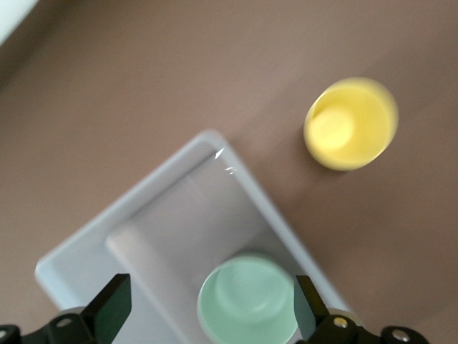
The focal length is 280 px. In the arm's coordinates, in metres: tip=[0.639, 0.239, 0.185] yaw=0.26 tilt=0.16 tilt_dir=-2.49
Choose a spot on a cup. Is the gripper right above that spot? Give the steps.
Cup: at (351, 125)
Where the gripper would land: (245, 201)
Error right in the picture: about 0.125 m
Error up in the picture: about 0.092 m
Picture right, in the arm's axes = (cos(yaw), sin(yaw)) = (cos(0.26), sin(0.26)) = (0.966, 0.257)
Picture up, in the arm's axes = (-sin(yaw), cos(yaw)) = (-0.257, 0.966)
Move = error right * picture right + error up * picture up = 0.125 * (0.966, 0.257) + 0.092 * (-0.257, 0.966) = (0.097, 0.121) m
Goal = tip + move = (0.639, 0.239) + (0.097, 0.121) = (0.736, 0.360) m
Distance to move = sqrt(0.097^2 + 0.121^2) = 0.155 m
Lined up (within 0.02 m)? 0.155 >= 0.02, so no
